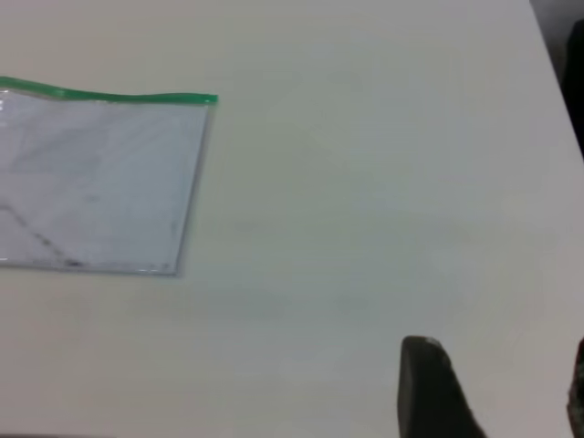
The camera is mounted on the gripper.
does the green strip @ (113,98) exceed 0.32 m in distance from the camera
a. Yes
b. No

a.

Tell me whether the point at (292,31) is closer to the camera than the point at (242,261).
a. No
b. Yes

a.

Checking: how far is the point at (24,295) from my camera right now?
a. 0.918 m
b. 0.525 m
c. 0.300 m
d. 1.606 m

b.

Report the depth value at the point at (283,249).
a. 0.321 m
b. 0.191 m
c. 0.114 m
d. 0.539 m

d.

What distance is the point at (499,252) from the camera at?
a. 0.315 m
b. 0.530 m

b.

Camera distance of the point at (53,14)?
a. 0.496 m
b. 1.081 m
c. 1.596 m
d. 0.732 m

d.

